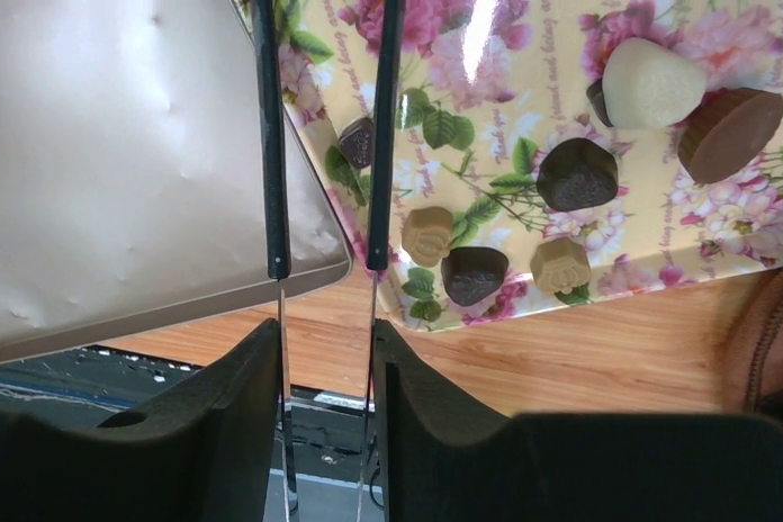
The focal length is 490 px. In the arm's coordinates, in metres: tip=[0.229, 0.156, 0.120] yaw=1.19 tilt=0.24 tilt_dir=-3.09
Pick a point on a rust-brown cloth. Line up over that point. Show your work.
Rust-brown cloth: at (776, 351)
Going straight down, the gripper lands at: (355, 183)
Offset right in the image ≈ 0.214 m
Offset up in the image ≈ -0.075 m
Image right, in the arm's axes = (cos(yaw), sin(yaw)) = (cos(1.19), sin(1.19)) = (0.372, 0.928)
Image up, in the arm's axes = (-sin(yaw), cos(yaw)) = (-0.928, 0.372)
Move = offset right × image right + offset up × image up = 0.214 × (0.372, 0.928) + (-0.075) × (-0.928, 0.372) = (0.149, 0.171) m
New position = tip + move = (0.229, 0.156) + (0.149, 0.171) = (0.378, 0.327) m
Distance to move = √(0.149² + 0.171²) = 0.227 m
Already lined up (within 0.02 m)? 0.227 ≥ 0.02, so no
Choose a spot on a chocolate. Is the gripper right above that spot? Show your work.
Chocolate: at (577, 185)
Going straight down, the gripper lands at: (355, 183)
Offset right in the image ≈ 0.093 m
Offset up in the image ≈ 0.012 m
Image right, in the arm's axes = (cos(yaw), sin(yaw)) = (cos(1.19), sin(1.19)) = (0.372, 0.928)
Image up, in the arm's axes = (-sin(yaw), cos(yaw)) = (-0.928, 0.372)
Move = offset right × image right + offset up × image up = 0.093 × (0.372, 0.928) + 0.012 × (-0.928, 0.372) = (0.023, 0.091) m
New position = tip + move = (0.229, 0.156) + (0.023, 0.091) = (0.252, 0.247) m
Distance to move = √(0.023² + 0.091²) = 0.094 m
Lined up (within 0.02 m)? 0.094 ≥ 0.02, so no
